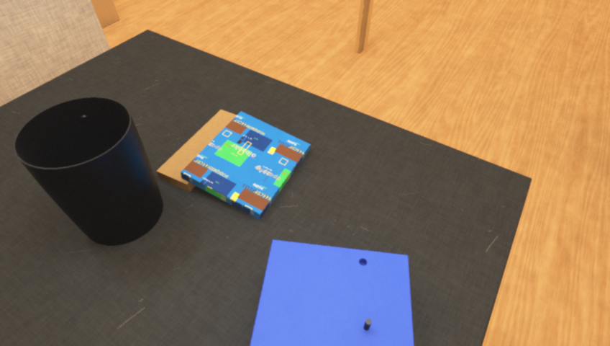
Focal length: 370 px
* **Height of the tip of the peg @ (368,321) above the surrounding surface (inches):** 0.5
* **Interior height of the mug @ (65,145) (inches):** 4.4
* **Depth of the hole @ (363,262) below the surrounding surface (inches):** 0.3
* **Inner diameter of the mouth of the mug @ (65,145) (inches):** 3.4
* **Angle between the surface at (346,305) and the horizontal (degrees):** 0
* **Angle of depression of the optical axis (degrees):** 48
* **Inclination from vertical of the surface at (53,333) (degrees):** 90
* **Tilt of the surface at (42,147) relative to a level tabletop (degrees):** 89
